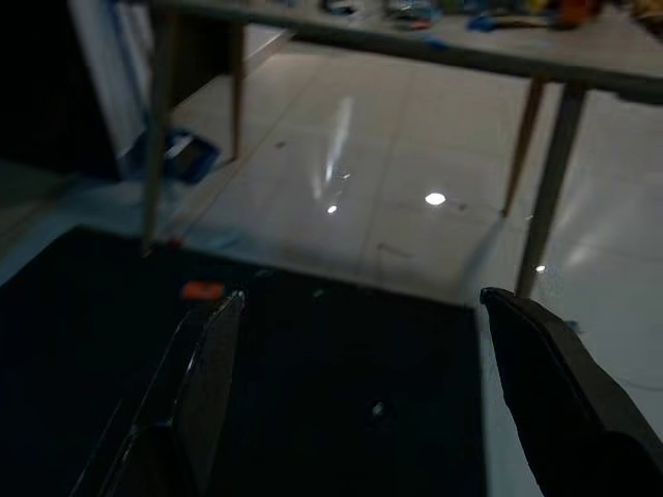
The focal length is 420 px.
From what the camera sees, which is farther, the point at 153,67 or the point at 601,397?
the point at 153,67

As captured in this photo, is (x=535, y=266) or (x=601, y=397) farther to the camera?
(x=535, y=266)

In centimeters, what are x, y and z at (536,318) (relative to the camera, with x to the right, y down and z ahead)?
(4.1, 1.5, 8.6)

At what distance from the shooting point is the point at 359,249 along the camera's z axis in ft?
4.203

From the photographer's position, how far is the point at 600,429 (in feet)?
0.213

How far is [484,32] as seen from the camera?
0.771 metres

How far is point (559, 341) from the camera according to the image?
8.1 centimetres

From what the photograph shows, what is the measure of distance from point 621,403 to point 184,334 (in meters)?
0.079

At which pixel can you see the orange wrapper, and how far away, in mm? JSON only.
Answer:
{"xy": [202, 290], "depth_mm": 1102}

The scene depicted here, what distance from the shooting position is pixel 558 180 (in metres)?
0.842

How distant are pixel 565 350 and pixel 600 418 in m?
0.015

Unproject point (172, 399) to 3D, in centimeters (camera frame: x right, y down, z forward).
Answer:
(-2.6, 2.6, 7.0)

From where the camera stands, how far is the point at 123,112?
1.356 meters

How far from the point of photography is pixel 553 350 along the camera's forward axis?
3.10 inches

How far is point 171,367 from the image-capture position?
0.078 meters

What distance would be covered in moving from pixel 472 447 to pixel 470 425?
47 mm

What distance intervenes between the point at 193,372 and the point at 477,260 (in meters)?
1.294
